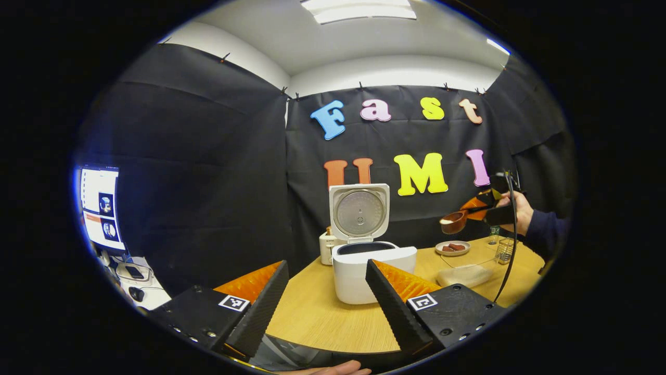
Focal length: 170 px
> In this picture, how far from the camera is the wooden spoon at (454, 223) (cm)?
Depth: 35.8 centimeters.
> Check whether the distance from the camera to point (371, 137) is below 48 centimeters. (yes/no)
No
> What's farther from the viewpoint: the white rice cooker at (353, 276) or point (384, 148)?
It would be point (384, 148).
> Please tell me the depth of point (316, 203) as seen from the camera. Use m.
Approximately 1.114 meters.
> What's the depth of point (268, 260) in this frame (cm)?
Looks like 90.5 centimeters.
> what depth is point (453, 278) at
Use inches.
It's roughly 13.3 inches from the lens.
